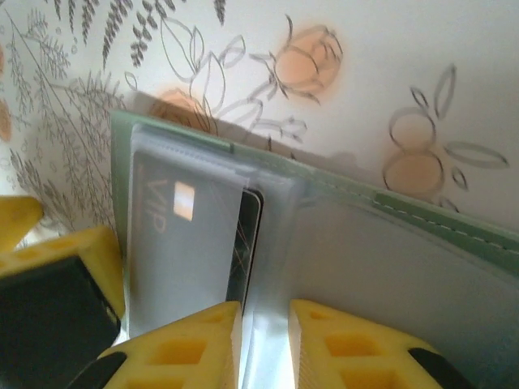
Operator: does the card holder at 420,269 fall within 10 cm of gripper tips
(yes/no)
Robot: Yes.
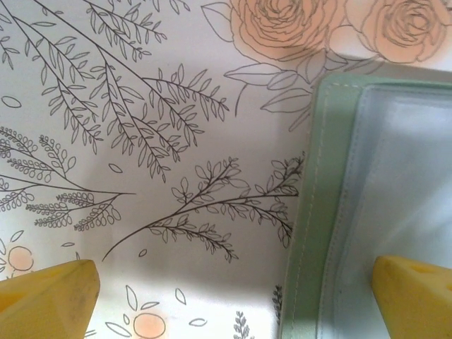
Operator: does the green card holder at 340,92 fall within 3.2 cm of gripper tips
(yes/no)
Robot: No.
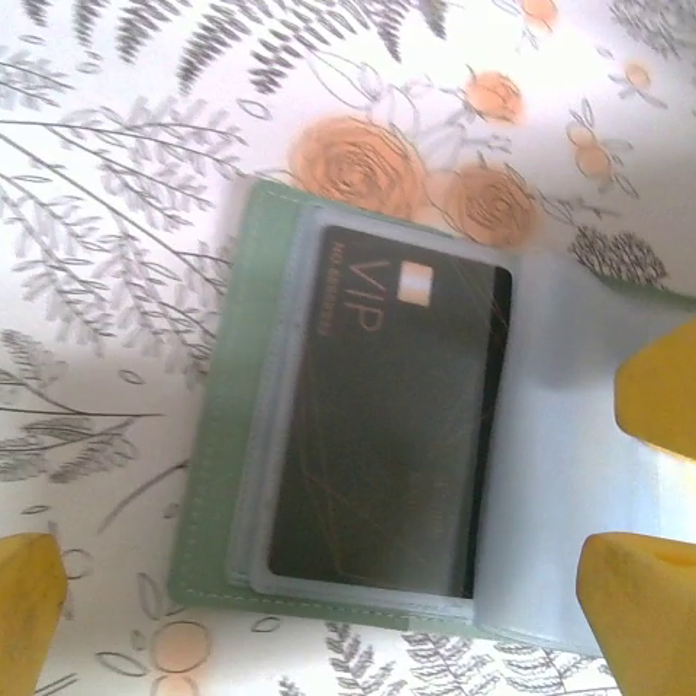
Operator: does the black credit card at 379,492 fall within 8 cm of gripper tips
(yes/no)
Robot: Yes.
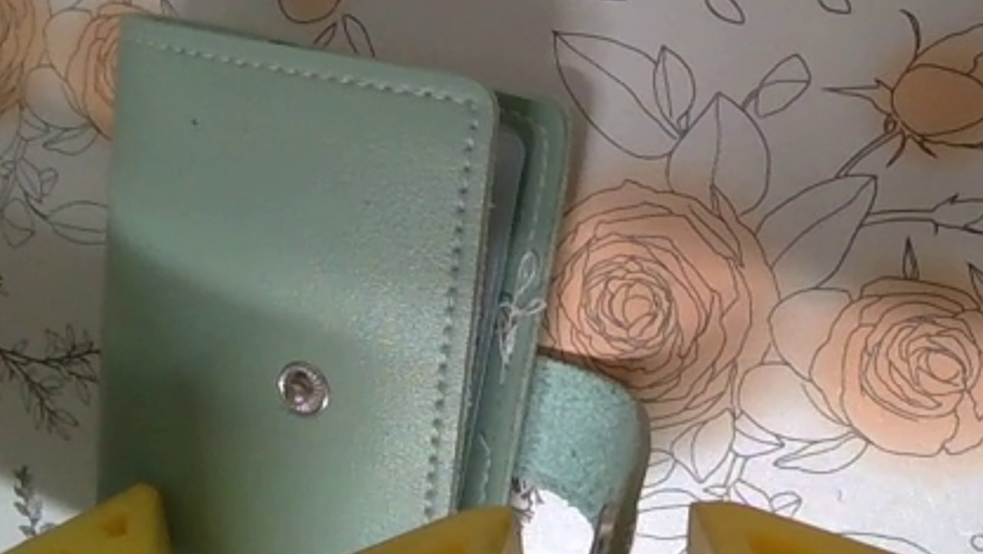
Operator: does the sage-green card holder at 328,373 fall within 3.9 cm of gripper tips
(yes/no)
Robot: No.
